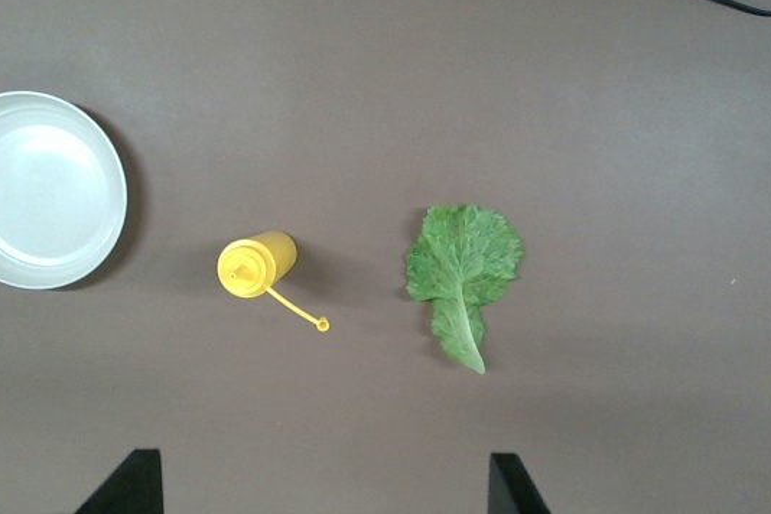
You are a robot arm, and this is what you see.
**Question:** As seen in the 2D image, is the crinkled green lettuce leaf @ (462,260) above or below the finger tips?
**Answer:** Above

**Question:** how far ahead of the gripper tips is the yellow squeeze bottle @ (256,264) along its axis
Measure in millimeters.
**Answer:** Approximately 283 millimeters

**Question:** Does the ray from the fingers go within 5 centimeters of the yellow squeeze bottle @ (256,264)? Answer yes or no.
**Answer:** No

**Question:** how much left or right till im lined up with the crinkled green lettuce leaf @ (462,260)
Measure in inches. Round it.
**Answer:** Right: 4 inches

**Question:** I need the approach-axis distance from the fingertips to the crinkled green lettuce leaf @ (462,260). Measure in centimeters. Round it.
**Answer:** Approximately 41 centimeters

